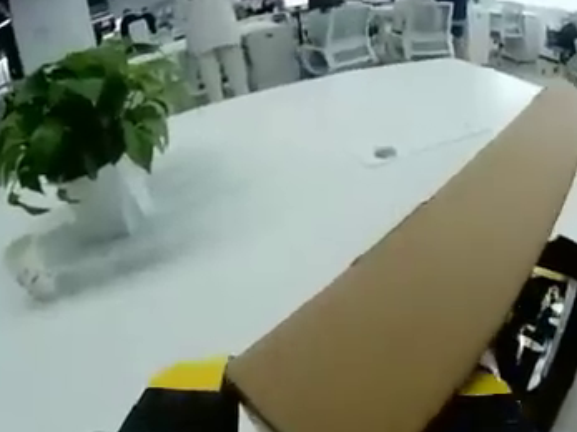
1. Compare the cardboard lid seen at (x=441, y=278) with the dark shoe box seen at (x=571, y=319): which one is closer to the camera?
cardboard lid
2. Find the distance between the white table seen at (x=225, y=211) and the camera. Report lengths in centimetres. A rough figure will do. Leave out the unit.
54
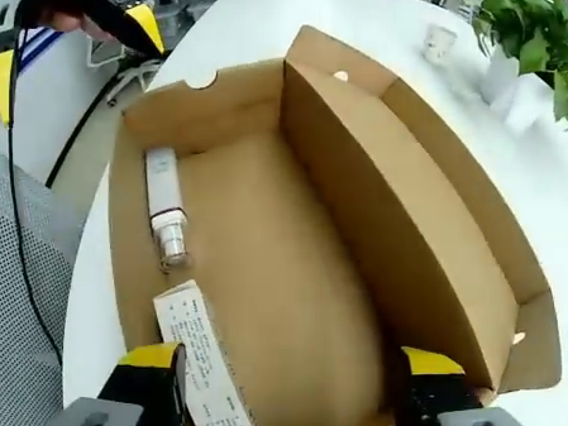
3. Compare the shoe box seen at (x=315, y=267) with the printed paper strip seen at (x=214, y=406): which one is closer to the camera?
printed paper strip
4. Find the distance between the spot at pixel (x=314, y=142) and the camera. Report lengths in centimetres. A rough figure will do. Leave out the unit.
22
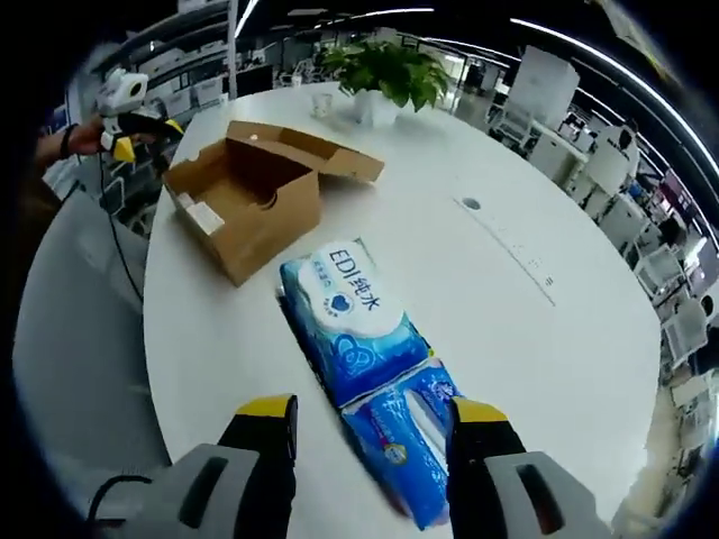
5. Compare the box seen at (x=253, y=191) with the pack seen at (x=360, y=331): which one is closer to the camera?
pack
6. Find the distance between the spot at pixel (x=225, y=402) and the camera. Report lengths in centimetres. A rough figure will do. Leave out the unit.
19
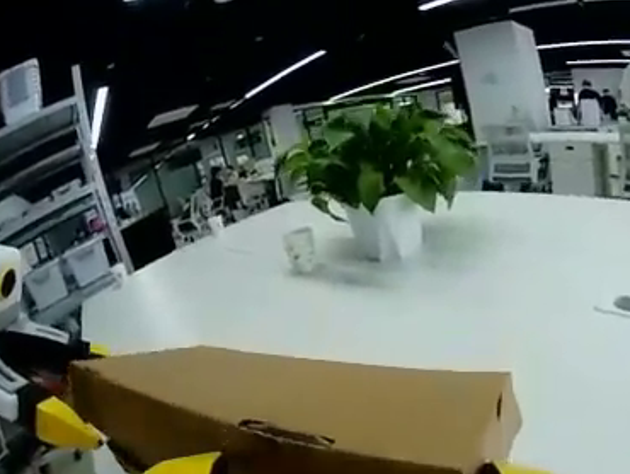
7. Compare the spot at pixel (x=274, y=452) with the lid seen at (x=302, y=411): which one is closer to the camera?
spot at pixel (x=274, y=452)
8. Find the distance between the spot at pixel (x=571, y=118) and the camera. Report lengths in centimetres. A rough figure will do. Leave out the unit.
402
